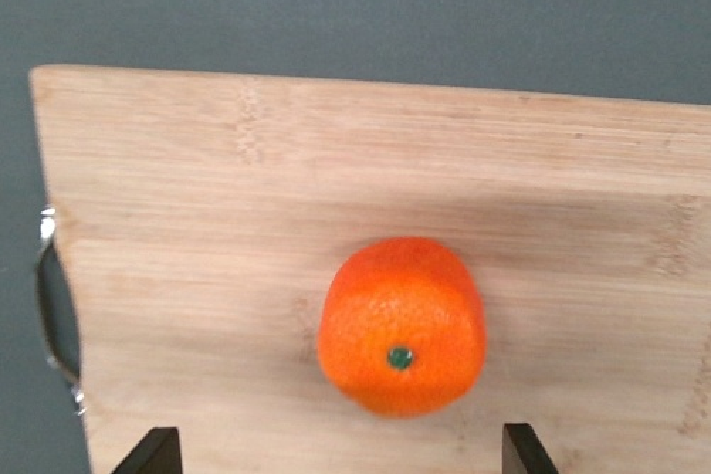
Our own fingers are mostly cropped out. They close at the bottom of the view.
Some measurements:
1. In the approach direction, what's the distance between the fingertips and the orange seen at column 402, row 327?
Roughly 36 mm.
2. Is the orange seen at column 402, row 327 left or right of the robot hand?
The orange seen at column 402, row 327? right.
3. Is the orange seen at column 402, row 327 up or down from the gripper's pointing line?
It's up.
